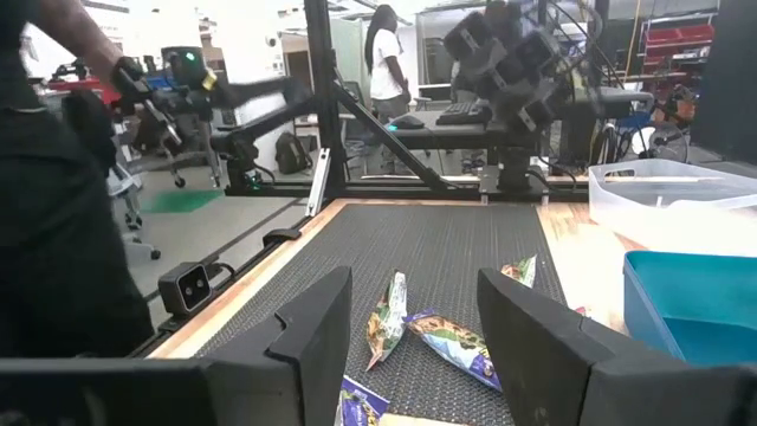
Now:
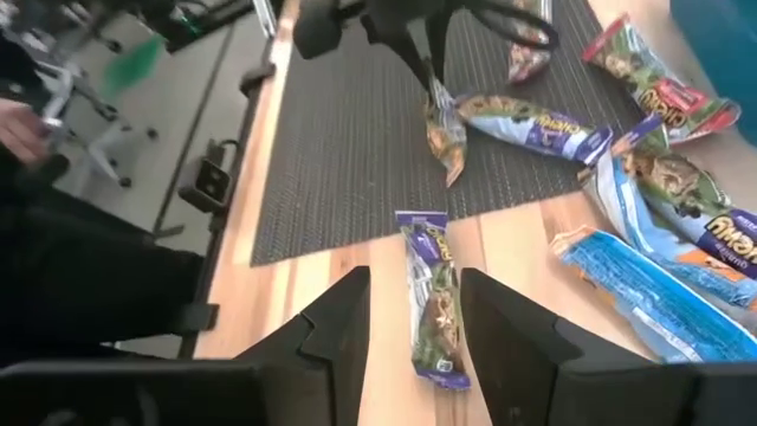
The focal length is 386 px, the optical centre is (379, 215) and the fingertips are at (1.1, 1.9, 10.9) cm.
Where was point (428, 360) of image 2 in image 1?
out of view
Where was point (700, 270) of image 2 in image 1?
out of view
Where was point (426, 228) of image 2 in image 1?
[363, 404]
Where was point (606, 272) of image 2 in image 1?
out of view
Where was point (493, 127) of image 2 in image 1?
[442, 347]
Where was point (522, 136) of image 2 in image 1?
[467, 362]
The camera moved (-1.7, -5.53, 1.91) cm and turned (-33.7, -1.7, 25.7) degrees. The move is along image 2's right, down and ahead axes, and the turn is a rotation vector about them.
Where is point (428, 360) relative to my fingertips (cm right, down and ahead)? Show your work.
Match in image 1: out of view, so can't triangulate
Depth ≈ 23.9 cm
Right of the camera = (x - centre x) × depth / focal length = (428 - 379) × 23.9 / 386 = 3.0 cm
Down from the camera = (y - centre y) × depth / focal length = (360 - 215) × 23.9 / 386 = 9.0 cm
From the fingertips = (right, down, depth) - fingertips = (3.0, 9.0, 23.9) - (1.1, 1.9, 10.9) = (1.9, 7.1, 13.0) cm
Between the fingers? no
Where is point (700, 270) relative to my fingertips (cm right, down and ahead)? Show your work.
Match in image 1: out of view, so can't triangulate
Depth ≈ 19.8 cm
Right of the camera ≈ 16.7 cm
Down from the camera ≈ 2.9 cm
From the fingertips = (right, down, depth) - fingertips = (16.7, 2.9, 19.8) - (1.1, 1.9, 10.9) = (15.6, 1.0, 8.9) cm
Between the fingers? no
